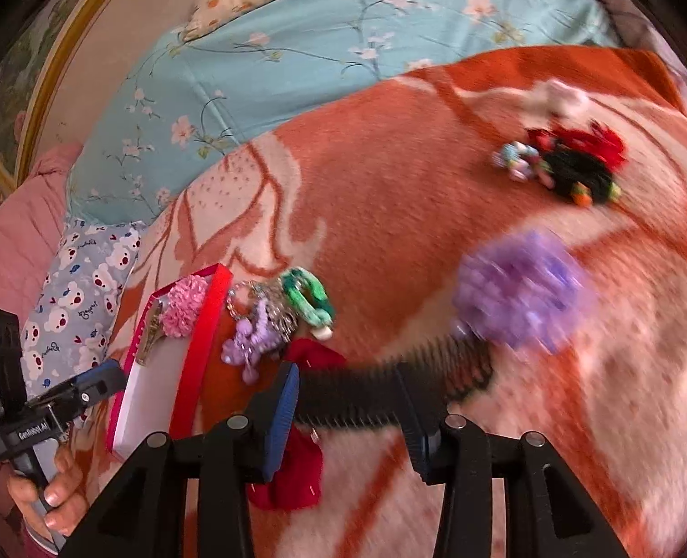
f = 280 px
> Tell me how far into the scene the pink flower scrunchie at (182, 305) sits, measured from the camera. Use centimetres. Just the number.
32.3
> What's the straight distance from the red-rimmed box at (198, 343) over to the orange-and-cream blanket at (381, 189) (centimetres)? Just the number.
26.2
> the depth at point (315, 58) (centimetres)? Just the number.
35.4
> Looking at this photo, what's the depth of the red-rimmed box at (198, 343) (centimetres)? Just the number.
27.9
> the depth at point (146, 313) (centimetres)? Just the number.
39.5
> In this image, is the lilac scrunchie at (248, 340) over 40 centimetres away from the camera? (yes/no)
No.
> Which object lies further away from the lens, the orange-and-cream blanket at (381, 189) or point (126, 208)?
point (126, 208)
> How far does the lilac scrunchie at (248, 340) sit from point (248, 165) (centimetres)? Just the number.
31.6
